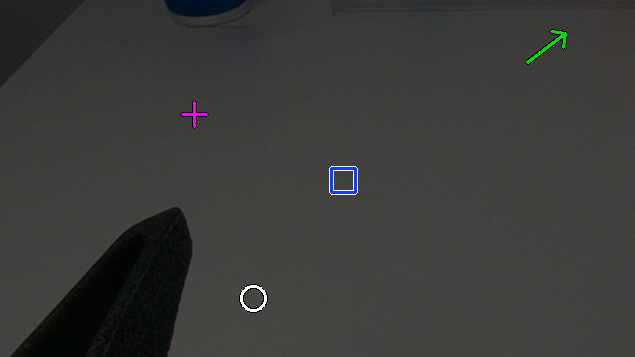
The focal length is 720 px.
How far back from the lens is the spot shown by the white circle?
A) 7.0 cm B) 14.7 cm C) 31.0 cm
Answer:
C) 31.0 cm
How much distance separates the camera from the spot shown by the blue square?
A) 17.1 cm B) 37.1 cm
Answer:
B) 37.1 cm
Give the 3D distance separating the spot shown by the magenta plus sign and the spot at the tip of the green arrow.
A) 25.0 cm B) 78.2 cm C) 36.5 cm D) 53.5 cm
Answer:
A) 25.0 cm
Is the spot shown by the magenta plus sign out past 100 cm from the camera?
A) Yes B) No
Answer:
B) No
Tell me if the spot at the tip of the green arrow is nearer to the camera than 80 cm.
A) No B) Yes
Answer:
B) Yes
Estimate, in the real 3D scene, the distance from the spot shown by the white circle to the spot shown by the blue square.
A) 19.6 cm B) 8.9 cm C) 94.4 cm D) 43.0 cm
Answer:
B) 8.9 cm
